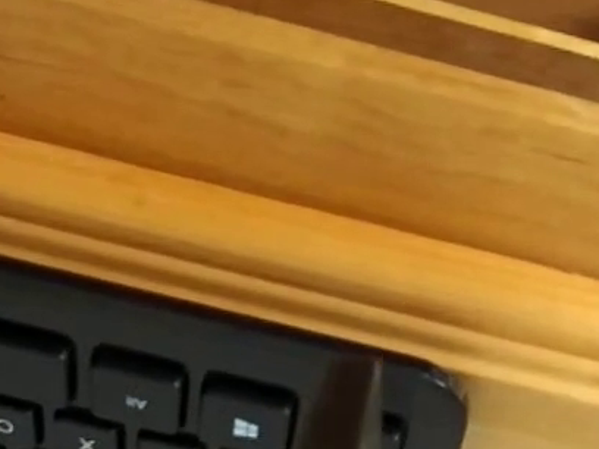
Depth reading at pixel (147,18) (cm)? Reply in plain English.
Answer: It's roughly 26.1 centimetres from the lens.
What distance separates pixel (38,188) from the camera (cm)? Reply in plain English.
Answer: Close to 24.6 centimetres.
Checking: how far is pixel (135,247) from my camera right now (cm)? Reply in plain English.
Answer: Approximately 24.6 centimetres.
